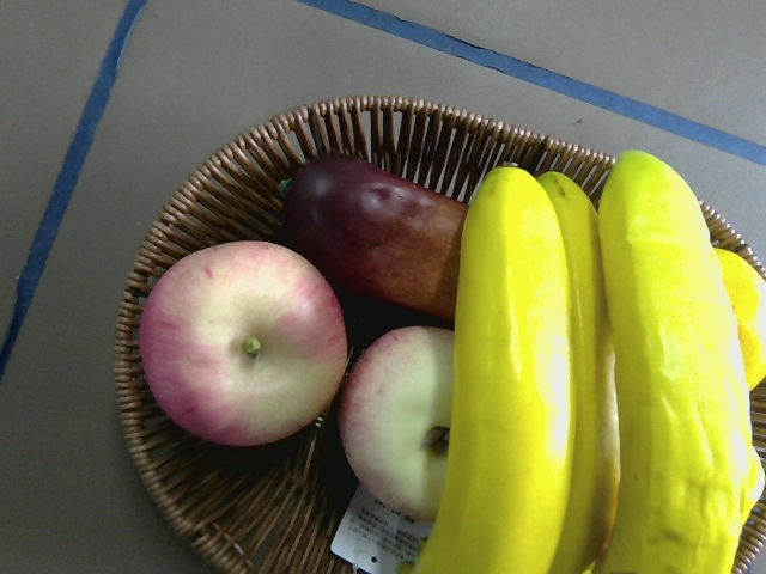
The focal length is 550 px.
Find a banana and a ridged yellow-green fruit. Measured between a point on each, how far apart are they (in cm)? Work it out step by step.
Banana: pixel (498, 523), depth ≈ 17.4 cm
Ridged yellow-green fruit: pixel (689, 465), depth ≈ 16.9 cm
Offset across the image ≈ 6.1 cm
Depth offset = 17.4 - 16.9 = 0.5 cm
Total distance = sqrt(offset across the image^2 + depth offset^2) = sqrt(6.1^2 + 0.5^2) = 6.1 cm
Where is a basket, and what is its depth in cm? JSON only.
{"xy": [259, 508], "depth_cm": 25.8}
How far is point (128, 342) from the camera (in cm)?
23.9
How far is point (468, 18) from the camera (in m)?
0.300
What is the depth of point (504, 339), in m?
0.185
